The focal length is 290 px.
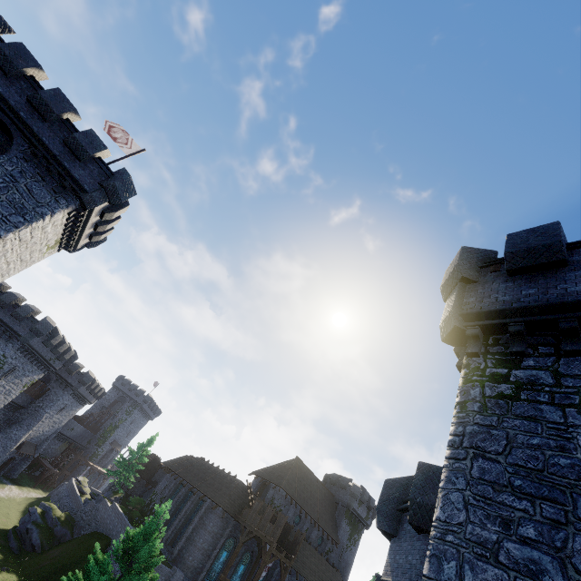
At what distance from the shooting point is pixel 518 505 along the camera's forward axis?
16.6ft

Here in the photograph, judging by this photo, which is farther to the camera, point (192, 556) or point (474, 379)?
point (192, 556)

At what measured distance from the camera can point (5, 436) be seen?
4241 cm

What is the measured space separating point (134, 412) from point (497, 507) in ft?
276

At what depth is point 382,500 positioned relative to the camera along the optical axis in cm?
1174

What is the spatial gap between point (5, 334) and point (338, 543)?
2066 inches

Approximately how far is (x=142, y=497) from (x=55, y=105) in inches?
2079

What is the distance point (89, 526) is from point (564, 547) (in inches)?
1828

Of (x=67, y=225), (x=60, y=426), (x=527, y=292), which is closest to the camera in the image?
(x=527, y=292)

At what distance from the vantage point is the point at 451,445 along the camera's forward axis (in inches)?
260

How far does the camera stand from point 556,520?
466cm

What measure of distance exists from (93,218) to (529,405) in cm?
2453

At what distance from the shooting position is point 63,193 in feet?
55.4

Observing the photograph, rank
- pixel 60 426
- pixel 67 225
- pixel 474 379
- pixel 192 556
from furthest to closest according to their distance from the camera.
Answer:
1. pixel 60 426
2. pixel 192 556
3. pixel 67 225
4. pixel 474 379

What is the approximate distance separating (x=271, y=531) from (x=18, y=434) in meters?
41.6

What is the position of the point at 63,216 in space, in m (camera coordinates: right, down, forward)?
(-13.80, -4.49, 17.62)

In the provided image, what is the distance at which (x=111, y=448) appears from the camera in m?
71.6

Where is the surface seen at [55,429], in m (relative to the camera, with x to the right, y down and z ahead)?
(-41.73, 24.78, 51.66)

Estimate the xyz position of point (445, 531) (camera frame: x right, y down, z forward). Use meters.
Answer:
(2.87, 4.47, 5.39)

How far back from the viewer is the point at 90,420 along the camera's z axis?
209ft

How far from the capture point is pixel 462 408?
7.08m

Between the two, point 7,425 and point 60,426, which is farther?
point 60,426

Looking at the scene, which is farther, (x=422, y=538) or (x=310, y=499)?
(x=310, y=499)
